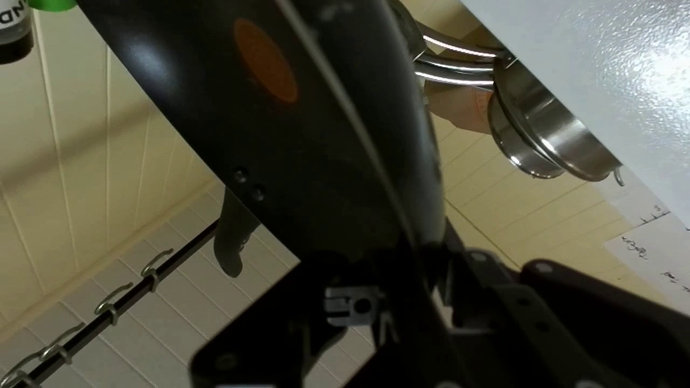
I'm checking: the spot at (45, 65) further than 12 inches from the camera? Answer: yep
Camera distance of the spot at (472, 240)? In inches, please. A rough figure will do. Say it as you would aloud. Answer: sixty-six inches
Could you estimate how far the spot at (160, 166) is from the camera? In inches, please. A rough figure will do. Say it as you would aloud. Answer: thirty-six inches
